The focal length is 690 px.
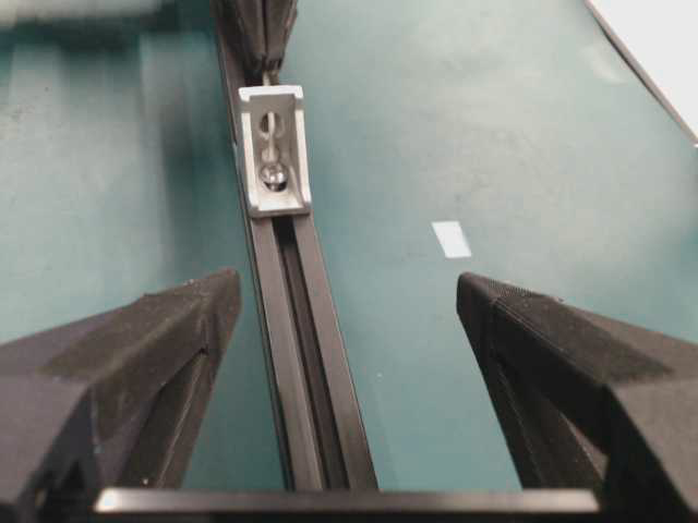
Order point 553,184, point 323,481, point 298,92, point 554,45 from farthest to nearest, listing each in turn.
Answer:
point 554,45
point 553,184
point 298,92
point 323,481

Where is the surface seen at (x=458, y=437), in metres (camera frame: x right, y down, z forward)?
(0.036, 0.053, 0.205)

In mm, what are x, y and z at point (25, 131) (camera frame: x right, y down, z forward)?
(-122, -49, 270)

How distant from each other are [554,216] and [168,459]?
0.20 metres

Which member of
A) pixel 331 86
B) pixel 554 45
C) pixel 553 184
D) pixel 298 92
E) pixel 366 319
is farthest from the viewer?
pixel 554 45

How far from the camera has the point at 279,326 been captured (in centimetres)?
18.0

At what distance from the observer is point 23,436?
0.09m

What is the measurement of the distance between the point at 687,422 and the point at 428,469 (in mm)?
118

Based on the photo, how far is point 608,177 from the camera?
29.2cm

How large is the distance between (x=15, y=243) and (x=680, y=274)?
0.783ft

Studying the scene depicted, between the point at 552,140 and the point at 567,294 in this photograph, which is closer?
the point at 567,294

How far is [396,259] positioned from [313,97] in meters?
0.10

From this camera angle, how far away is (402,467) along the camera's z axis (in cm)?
19.7

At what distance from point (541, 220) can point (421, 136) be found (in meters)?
0.06

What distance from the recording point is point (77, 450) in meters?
0.09

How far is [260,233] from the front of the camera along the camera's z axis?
0.20 m

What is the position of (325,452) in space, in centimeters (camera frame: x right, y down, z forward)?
(-0.3, 4.5, 16.1)

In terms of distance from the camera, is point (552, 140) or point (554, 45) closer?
point (552, 140)

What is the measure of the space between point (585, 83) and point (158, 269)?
226mm

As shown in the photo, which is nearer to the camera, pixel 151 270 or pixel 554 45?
pixel 151 270

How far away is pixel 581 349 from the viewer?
0.10 metres

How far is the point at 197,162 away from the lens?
10.58 inches

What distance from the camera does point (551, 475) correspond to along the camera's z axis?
4.80 inches
